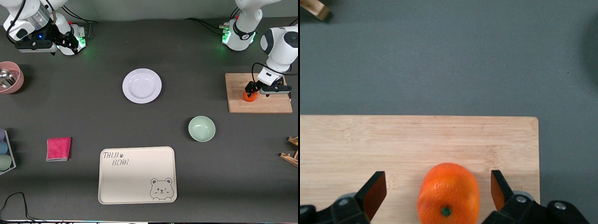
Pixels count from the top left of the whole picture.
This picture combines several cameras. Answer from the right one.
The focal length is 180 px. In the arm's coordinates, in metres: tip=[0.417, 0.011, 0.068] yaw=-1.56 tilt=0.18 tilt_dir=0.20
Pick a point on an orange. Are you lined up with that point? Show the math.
Orange: pixel (449, 196)
Where the gripper would land: (439, 181)
Error right in the picture ≈ 0.009 m
Error up in the picture ≈ -0.011 m
Picture right, in the arm's axes = (cos(yaw), sin(yaw)) = (cos(-1.56), sin(-1.56)) = (0.011, -1.000)
Picture up, in the arm's axes = (-sin(yaw), cos(yaw)) = (1.000, 0.011)
Move = error right × picture right + error up × picture up = 0.009 × (0.011, -1.000) + (-0.011) × (1.000, 0.011) = (-0.011, -0.009) m
Target = tip + move = (0.417, 0.011) + (-0.011, -0.009) = (0.406, 0.002) m
Distance to move = √((-0.011)² + (-0.009)²) = 0.014 m
Lined up (within 0.02 m)? 0.014 < 0.02, so yes
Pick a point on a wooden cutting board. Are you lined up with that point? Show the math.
Wooden cutting board: pixel (416, 140)
Where the gripper would land: (439, 181)
Error right in the picture ≈ -0.035 m
Error up in the picture ≈ 0.035 m
Picture right, in the arm's axes = (cos(yaw), sin(yaw)) = (cos(-1.56), sin(-1.56)) = (0.011, -1.000)
Picture up, in the arm's axes = (-sin(yaw), cos(yaw)) = (1.000, 0.011)
Move = error right × picture right + error up × picture up = -0.035 × (0.011, -1.000) + 0.035 × (1.000, 0.011) = (0.035, 0.035) m
Target = tip + move = (0.417, 0.011) + (0.035, 0.035) = (0.452, 0.046) m
Distance to move = √(0.035² + 0.035²) = 0.049 m
Lined up (within 0.02 m)? 0.049 ≥ 0.02, so no
